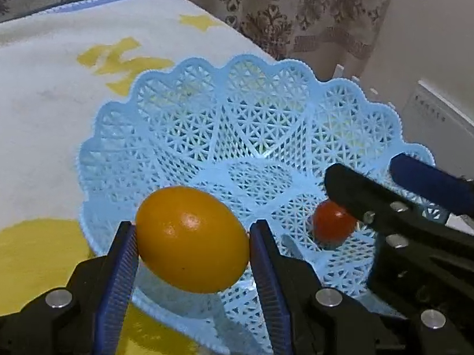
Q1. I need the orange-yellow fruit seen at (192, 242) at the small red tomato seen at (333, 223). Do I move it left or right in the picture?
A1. right

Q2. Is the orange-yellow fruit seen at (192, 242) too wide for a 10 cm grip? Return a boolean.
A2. false

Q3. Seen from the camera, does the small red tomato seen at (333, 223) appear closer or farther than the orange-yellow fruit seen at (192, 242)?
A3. farther

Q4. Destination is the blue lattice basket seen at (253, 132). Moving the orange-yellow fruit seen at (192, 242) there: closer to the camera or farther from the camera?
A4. farther

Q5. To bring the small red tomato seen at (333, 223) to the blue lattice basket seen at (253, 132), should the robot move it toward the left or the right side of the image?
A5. left

